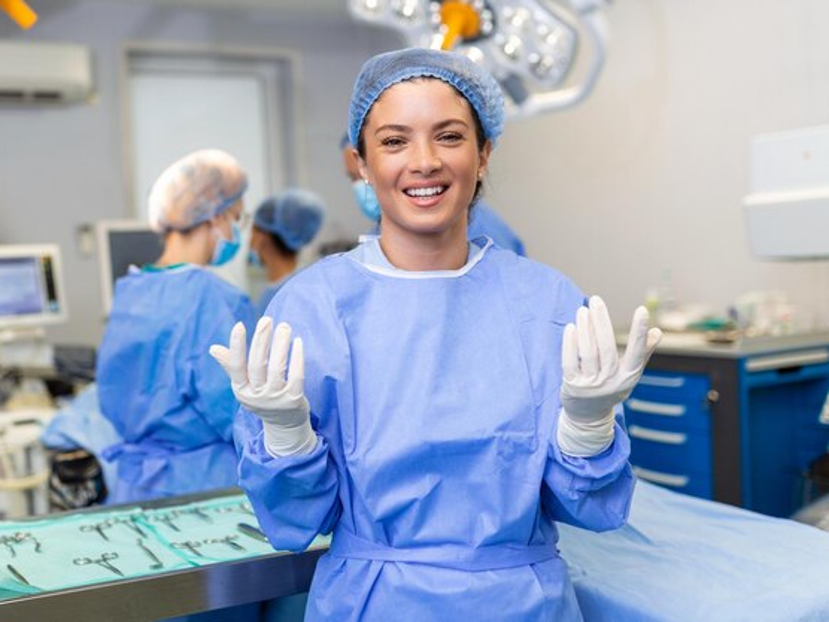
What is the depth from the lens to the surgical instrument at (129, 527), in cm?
170.5
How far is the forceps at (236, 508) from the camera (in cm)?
179.2
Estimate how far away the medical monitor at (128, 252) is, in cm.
387.7
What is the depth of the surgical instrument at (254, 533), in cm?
163.8
